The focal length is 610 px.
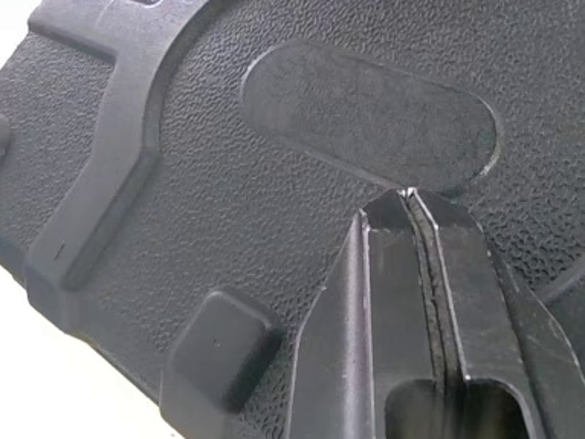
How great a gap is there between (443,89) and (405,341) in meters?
0.071

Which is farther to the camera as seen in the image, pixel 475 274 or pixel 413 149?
pixel 413 149

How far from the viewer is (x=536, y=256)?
0.317ft

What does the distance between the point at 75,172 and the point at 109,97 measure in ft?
0.070

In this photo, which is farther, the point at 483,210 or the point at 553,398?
the point at 483,210

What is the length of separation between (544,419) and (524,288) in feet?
0.079

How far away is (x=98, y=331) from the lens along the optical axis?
0.143 meters

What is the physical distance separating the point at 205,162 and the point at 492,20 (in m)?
0.070

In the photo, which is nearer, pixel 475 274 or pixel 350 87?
pixel 475 274

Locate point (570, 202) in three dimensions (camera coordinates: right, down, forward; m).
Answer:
(0.047, -0.003, 0.097)

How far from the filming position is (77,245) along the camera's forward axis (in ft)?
0.488

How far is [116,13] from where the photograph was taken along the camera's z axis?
0.567 ft

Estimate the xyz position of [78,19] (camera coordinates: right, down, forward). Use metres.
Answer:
(-0.063, -0.059, 0.181)

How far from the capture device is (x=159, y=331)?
0.133 metres

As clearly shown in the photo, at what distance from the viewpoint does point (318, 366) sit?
0.064m

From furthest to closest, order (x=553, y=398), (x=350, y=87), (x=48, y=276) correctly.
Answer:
(x=48, y=276)
(x=350, y=87)
(x=553, y=398)

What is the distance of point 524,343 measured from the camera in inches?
2.54

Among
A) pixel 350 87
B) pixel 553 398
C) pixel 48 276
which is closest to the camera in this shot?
pixel 553 398

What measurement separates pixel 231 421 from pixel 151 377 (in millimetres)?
24

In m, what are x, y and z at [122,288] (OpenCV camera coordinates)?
(-0.038, 0.015, 0.142)

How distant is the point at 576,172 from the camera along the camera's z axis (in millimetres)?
99

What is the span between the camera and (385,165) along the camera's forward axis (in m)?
0.118

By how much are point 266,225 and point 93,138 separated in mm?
60
